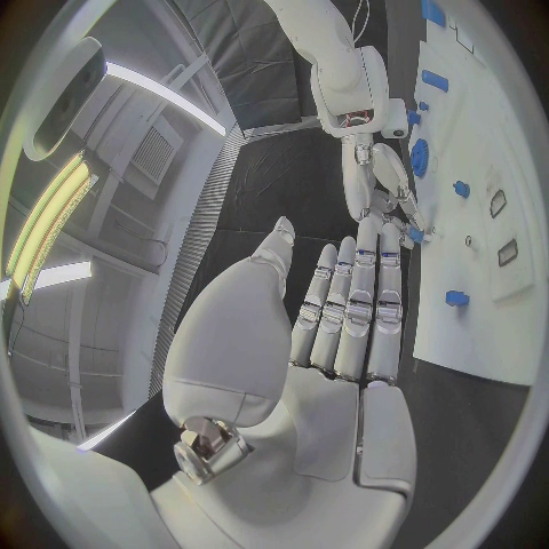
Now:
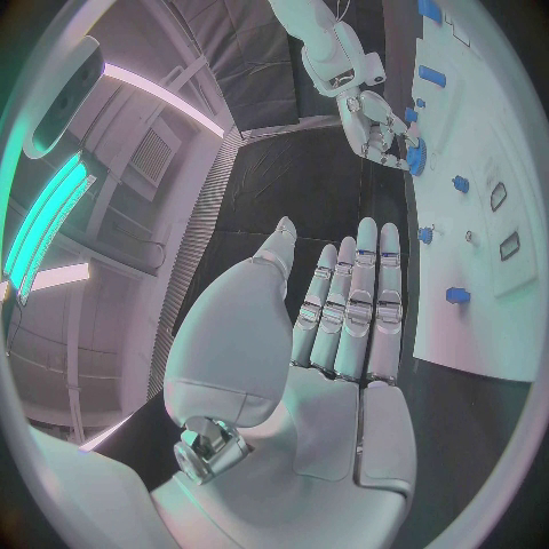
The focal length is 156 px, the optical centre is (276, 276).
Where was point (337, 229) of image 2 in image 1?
[337, 229]
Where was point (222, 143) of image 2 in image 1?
[224, 142]
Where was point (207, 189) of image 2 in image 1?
[209, 187]
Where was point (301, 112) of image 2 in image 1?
[303, 111]
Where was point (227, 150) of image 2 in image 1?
[228, 149]
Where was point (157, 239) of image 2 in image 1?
[158, 237]
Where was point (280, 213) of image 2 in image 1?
[280, 212]
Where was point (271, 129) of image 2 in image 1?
[273, 128]
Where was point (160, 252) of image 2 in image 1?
[162, 250]
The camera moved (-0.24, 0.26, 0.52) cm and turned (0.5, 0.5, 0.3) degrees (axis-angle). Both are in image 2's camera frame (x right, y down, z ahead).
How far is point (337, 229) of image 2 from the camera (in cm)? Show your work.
Match in image 1: (337, 229)
Lens distortion: too large to triangulate
Estimated depth ≈ 73.0 cm
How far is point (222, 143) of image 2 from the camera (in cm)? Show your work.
Match in image 1: (224, 142)
Lens distortion: too large to triangulate
Estimated depth ≈ 155.1 cm
